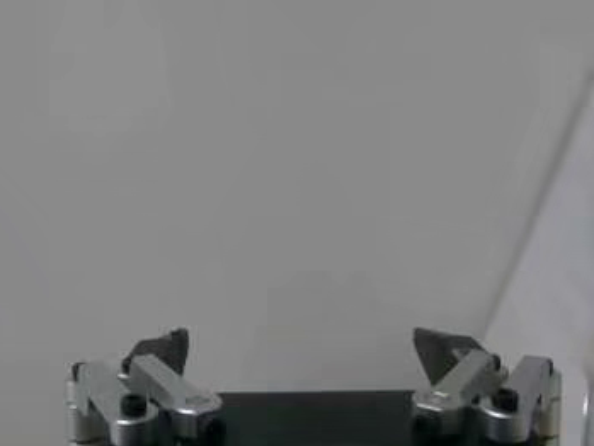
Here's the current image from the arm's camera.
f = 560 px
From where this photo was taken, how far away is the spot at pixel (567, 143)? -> 62.1 centimetres.
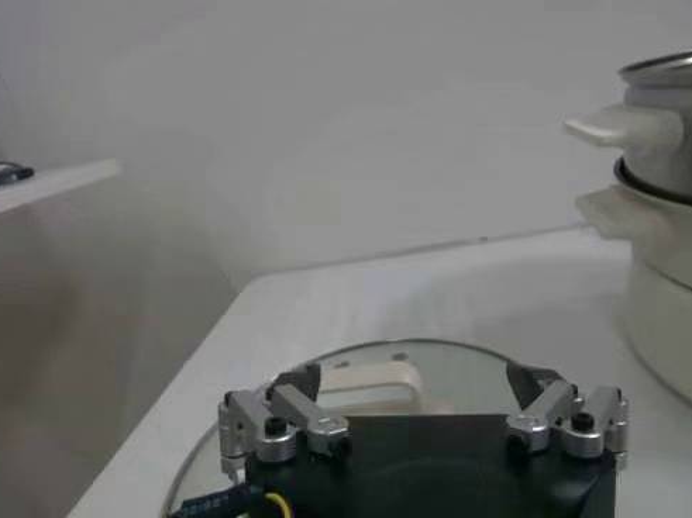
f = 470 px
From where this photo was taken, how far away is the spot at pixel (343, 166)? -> 65.3 centimetres.
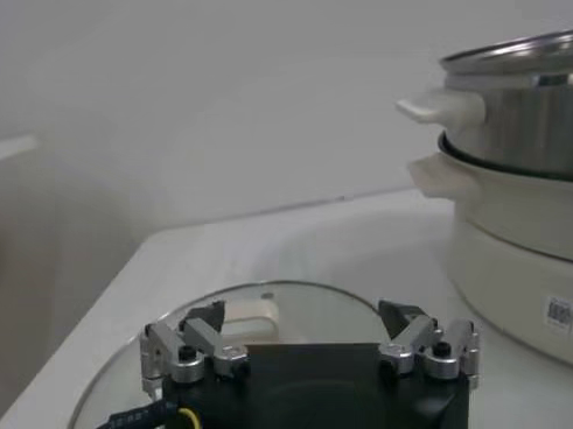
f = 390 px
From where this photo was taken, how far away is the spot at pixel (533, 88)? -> 23.4 centimetres.
